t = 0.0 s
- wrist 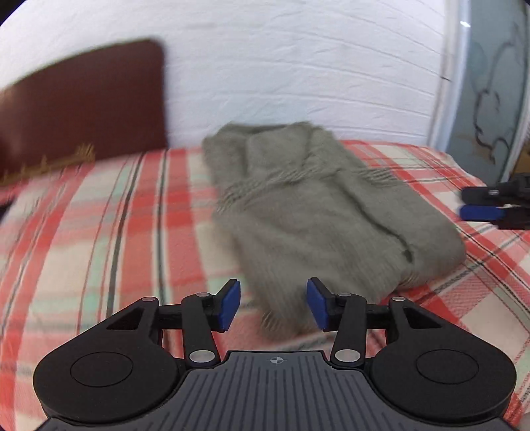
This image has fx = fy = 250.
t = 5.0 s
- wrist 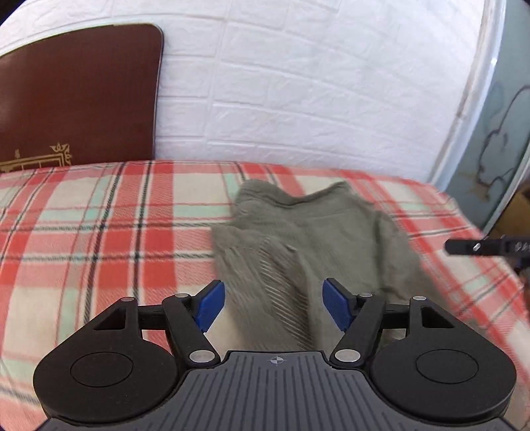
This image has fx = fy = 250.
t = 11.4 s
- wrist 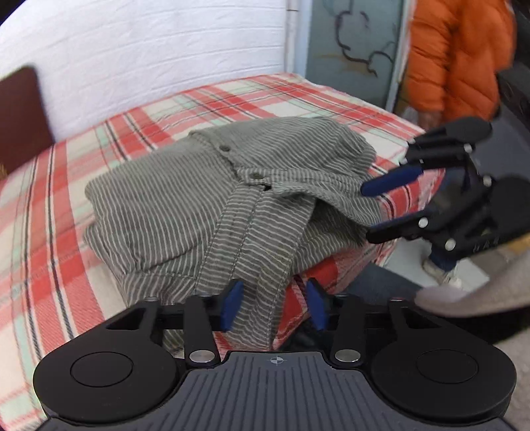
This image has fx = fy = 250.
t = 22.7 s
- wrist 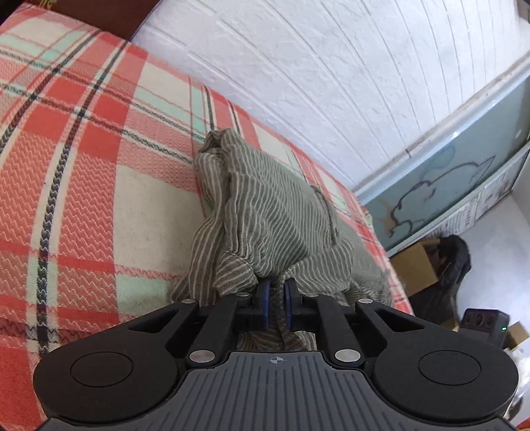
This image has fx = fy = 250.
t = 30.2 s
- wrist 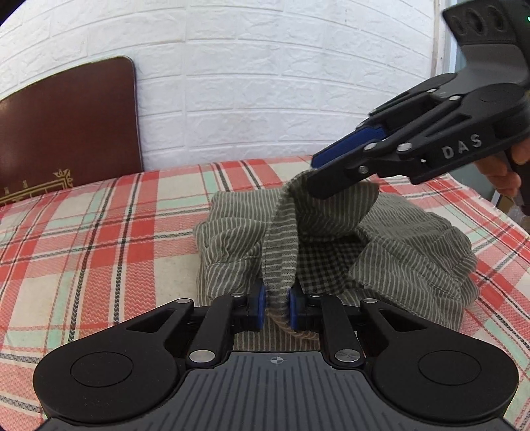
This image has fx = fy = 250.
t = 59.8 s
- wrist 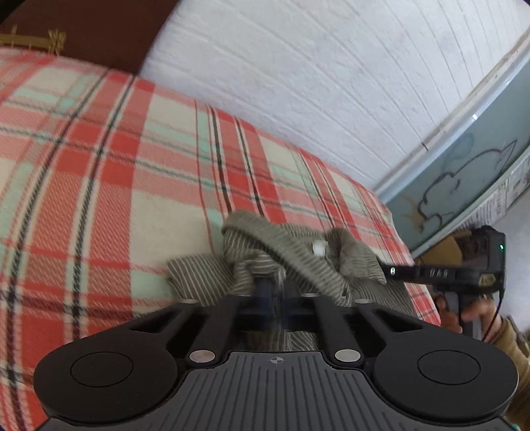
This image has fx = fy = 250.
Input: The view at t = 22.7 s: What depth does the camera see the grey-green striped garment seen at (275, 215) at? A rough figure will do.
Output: Estimated at 156 millimeters.
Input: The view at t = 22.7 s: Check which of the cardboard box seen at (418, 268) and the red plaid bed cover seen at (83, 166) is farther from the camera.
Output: Looks like the cardboard box.
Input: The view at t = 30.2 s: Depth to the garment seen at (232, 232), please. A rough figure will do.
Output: 177 millimeters, roughly.
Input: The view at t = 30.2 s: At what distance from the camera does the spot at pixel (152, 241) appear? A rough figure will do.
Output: Close to 276 millimeters.
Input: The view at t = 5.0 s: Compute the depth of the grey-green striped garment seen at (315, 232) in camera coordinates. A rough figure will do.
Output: Estimated at 306 millimeters.
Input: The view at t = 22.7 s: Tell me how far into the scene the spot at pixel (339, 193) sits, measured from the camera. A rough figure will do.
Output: Around 588 millimeters.
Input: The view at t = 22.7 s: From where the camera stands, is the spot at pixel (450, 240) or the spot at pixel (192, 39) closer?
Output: the spot at pixel (192, 39)
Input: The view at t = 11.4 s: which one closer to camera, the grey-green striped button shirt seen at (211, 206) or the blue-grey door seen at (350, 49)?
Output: The grey-green striped button shirt is closer.
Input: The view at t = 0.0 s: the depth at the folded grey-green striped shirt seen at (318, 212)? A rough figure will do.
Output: Roughly 239 millimeters.
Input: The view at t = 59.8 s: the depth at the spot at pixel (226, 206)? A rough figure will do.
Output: Roughly 279 millimeters from the viewpoint.
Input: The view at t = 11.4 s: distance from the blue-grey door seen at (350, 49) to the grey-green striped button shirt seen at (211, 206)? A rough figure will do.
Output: Looks like 1150 millimeters.
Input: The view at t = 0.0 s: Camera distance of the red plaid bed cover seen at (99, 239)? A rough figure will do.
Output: Somewhere near 241 millimeters.
